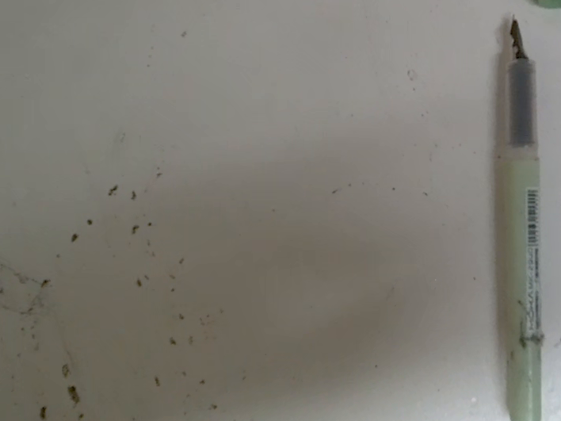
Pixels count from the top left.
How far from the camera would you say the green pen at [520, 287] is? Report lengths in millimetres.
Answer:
159 millimetres.
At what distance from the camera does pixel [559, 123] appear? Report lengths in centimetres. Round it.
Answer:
16 centimetres.
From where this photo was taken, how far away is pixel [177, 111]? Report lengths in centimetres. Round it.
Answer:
19 centimetres.
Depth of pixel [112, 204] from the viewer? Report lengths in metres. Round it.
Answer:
0.20 metres.
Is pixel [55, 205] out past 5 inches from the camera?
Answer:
Yes.
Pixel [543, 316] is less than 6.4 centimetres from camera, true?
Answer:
No.
